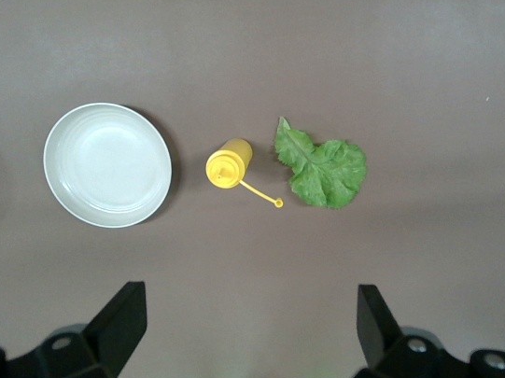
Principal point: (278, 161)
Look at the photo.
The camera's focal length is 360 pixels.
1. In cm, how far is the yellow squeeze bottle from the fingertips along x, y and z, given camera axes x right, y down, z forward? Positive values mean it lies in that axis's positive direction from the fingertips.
(-4.9, -5.5, 26.1)
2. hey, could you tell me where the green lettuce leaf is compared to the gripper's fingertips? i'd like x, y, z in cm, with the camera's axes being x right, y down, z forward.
(8.9, -4.7, 40.0)
